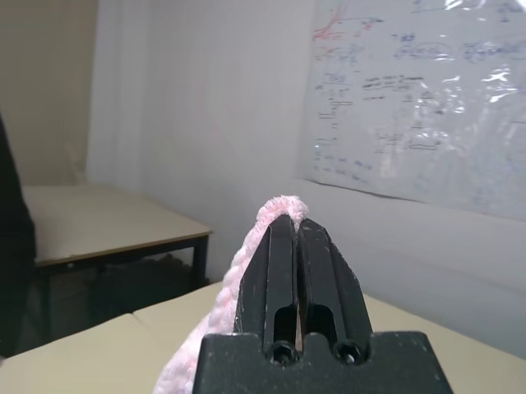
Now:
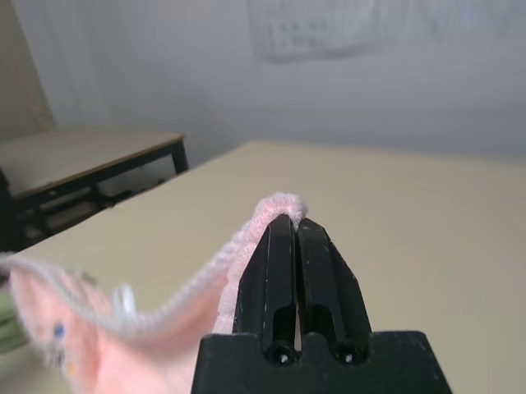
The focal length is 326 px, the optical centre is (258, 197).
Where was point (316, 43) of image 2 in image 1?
[358, 179]
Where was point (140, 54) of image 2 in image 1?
[189, 140]
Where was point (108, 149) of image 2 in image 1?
[135, 227]
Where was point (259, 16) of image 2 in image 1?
[309, 141]
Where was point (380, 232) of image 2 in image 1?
out of view
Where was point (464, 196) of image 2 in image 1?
out of view
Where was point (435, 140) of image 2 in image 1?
[463, 304]
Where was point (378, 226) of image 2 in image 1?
out of view
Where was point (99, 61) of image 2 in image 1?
[148, 134]
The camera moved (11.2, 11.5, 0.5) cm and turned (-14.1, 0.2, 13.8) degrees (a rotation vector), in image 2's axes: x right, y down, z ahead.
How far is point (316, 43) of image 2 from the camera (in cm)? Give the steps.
Same point in image 1: (358, 179)
Lens distortion: small
Corrected for the turn = (358, 179) rotated by (14.1, -0.2, -13.8) degrees = (345, 71)
Shift in x = 345 - 316 = 29 px
Pixels from centre = 345 - 258 = 87 px
Depth = (focal length * move right - pixels from centre * move ahead) / shift = (326 * 11.2 - 87 * 0.5) / 29 = (3651.2 - 43.5) / 29 = 3607.7 / 29 = 124.4 cm
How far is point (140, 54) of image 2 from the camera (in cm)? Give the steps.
Same point in image 1: (189, 140)
Lens distortion: small
Corrected for the turn = (189, 140) rotated by (14.1, -0.2, -13.8) degrees = (160, 73)
Shift in x = 160 - 140 = 20 px
Pixels from centre = 160 - 258 = -98 px
Depth = (focal length * move right - pixels from centre * move ahead) / shift = (326 * 11.2 - (-98) * 0.5) / 20 = (3651.2 - (-49)) / 20 = 3700.2 / 20 = 185.0 cm
